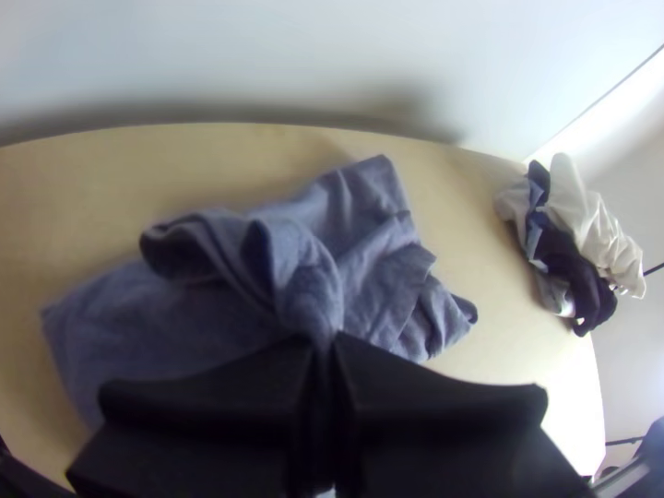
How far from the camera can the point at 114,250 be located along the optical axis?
0.23 m

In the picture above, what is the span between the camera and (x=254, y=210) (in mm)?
295

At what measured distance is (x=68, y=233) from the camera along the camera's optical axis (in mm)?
210

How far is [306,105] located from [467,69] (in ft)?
1.03

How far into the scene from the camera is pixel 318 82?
0.46 m

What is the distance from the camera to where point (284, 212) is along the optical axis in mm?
295

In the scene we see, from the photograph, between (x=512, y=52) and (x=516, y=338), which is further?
(x=512, y=52)

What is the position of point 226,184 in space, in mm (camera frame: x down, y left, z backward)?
(-64, 103, -297)

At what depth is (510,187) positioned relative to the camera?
1.559 feet

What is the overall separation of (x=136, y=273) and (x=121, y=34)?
303mm

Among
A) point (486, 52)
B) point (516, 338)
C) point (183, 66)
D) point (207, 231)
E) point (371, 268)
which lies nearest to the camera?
point (207, 231)

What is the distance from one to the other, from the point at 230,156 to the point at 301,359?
0.28m

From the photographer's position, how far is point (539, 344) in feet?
1.36

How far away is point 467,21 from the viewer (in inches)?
14.95

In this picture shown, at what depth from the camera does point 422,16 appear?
0.36m

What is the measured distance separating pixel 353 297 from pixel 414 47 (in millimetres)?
413

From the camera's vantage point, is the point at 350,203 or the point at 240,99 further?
the point at 240,99

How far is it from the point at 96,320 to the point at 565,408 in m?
0.67

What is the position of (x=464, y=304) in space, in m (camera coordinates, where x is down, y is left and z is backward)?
(0.058, -0.139, -0.311)

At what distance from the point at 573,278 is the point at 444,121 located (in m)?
0.43

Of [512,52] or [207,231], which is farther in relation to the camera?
[512,52]

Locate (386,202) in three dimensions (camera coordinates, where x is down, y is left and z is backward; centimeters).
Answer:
(-5.0, -5.9, -33.6)

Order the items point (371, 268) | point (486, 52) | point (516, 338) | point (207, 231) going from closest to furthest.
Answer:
point (207, 231), point (371, 268), point (516, 338), point (486, 52)
